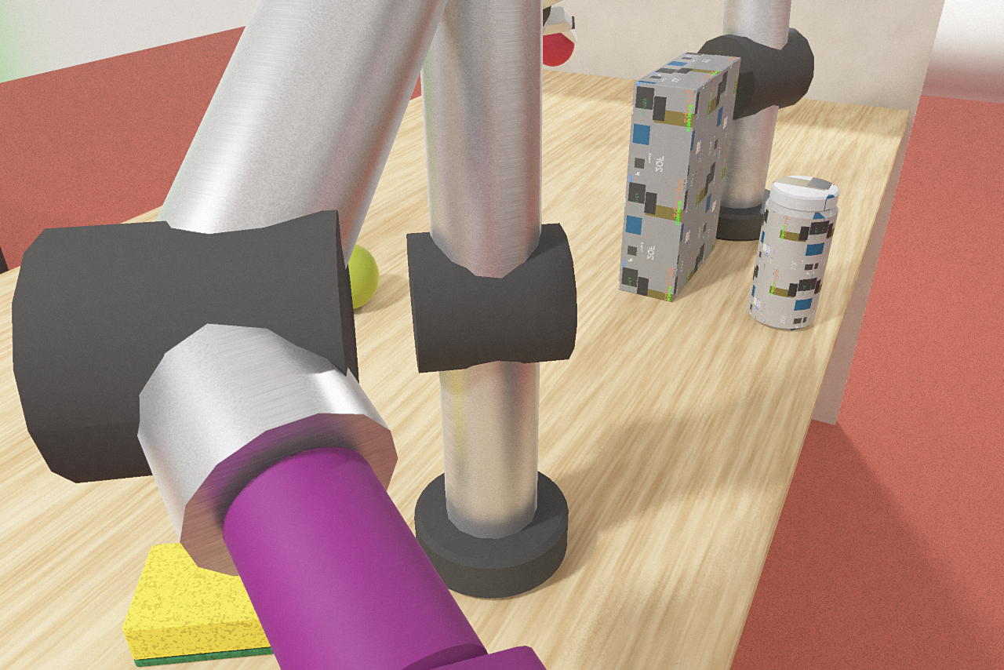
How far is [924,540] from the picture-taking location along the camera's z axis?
1575 mm

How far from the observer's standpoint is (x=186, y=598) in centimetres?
48.5

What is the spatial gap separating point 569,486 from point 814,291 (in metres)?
0.351

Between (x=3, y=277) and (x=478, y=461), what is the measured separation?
2.412 ft

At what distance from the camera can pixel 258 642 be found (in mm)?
484

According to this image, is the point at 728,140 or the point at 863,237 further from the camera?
the point at 863,237

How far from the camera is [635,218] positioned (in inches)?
33.42

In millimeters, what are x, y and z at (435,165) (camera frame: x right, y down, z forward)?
(-34, -88, 415)

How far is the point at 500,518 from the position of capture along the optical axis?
518mm

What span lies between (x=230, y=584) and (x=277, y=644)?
1.120 ft

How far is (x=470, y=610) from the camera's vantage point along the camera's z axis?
0.519 metres

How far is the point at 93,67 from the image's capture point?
17.059 feet

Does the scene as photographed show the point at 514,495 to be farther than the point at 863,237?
No

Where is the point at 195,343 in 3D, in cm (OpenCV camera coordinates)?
(-8.4, 0.2, 22.1)

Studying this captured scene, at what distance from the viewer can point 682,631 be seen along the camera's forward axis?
50.5 centimetres

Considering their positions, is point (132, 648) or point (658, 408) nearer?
point (132, 648)

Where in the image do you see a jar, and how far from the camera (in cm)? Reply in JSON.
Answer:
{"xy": [793, 252], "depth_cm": 77.2}

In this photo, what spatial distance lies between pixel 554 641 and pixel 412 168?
898mm
